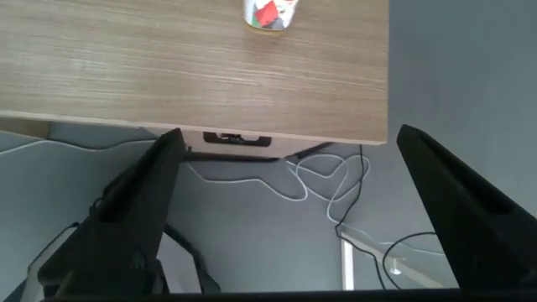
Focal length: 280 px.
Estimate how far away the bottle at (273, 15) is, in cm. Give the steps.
Physical size ≈ 5.6 cm
Opposite edges: (245, 15), (293, 15)
Size in pixels = 293 − 245 = 48 px
Distance = focal length × physical size / size in pixels = 280 × 5.6 / 48 = 32.7 cm
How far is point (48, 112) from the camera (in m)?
0.31
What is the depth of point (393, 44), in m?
1.26
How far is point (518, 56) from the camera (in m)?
1.37
